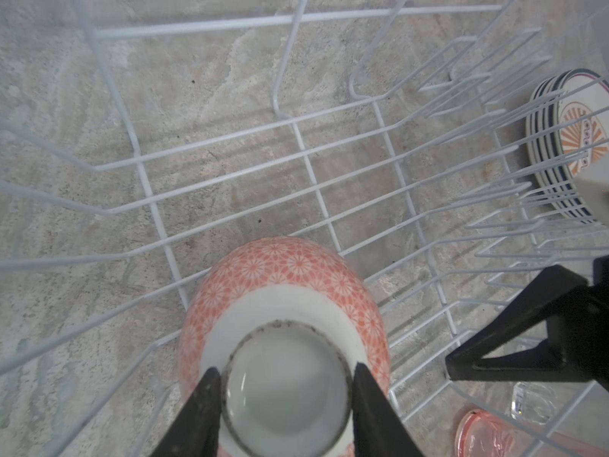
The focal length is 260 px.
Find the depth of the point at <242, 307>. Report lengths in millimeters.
104 mm
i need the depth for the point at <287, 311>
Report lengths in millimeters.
102 mm
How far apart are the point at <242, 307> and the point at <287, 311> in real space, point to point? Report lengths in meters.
0.019 m
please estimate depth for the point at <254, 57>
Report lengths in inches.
8.5 in
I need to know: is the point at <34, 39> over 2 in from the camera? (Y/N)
Y
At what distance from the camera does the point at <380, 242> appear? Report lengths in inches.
9.5 in
